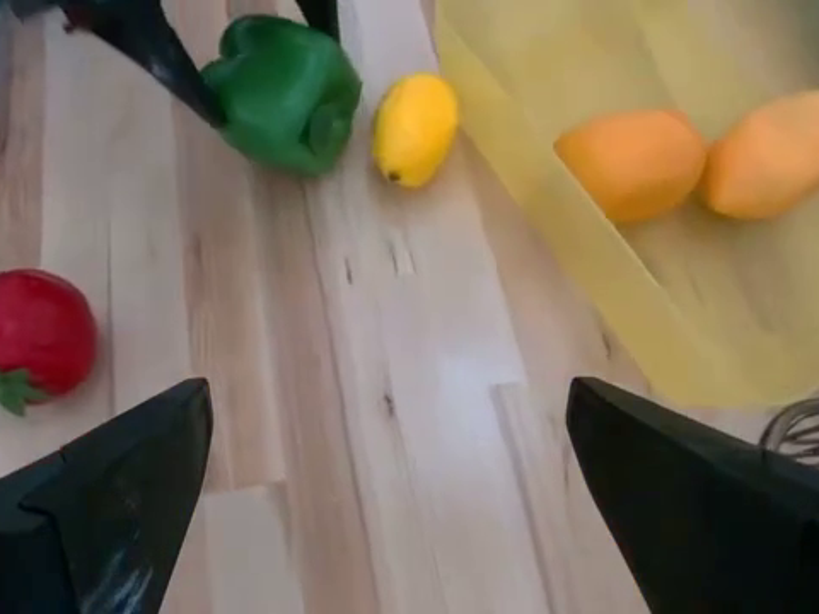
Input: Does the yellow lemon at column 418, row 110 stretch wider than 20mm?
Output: Yes
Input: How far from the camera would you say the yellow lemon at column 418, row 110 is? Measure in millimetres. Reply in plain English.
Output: About 294mm from the camera.
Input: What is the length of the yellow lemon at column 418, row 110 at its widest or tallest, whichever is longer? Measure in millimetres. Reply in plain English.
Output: close to 63mm
